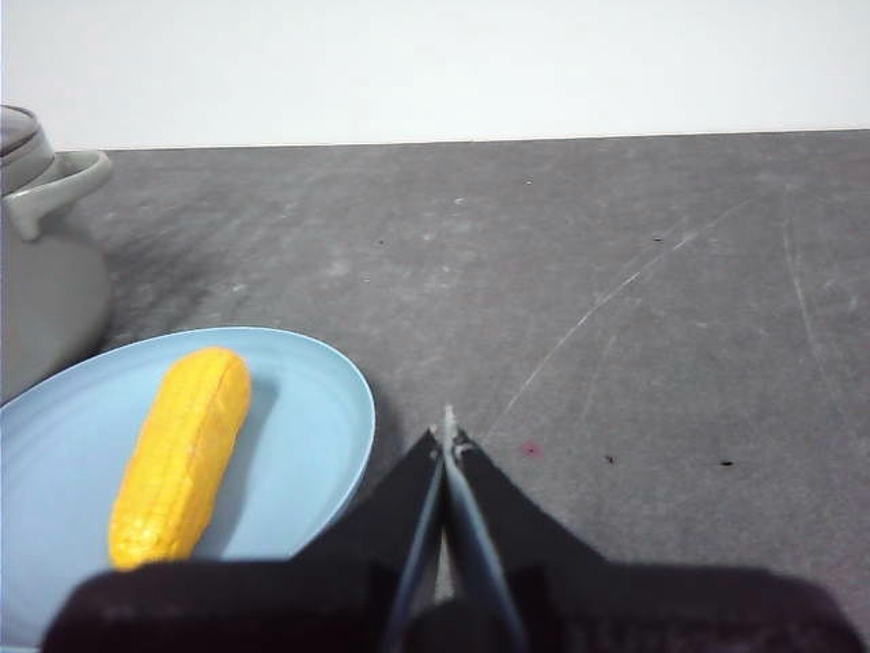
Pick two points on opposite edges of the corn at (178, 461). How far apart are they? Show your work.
Physical span ≈ 3.9 cm
Opposite edges: (135, 446), (223, 477)
Apparent span = √((223 − 135)² + (477 − 446)²) = 93 px
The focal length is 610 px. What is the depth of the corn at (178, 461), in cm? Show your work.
Depth = focal length × physical span / apparent span = 610 × 3.9 / 93 = 25.6 cm
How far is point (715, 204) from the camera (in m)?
0.533
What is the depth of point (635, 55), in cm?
66.3
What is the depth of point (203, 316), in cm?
43.1
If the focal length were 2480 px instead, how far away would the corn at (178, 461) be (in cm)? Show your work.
Depth = focal length × physical span / apparent span = 2480 × 3.9 / 93 = 104.0 cm
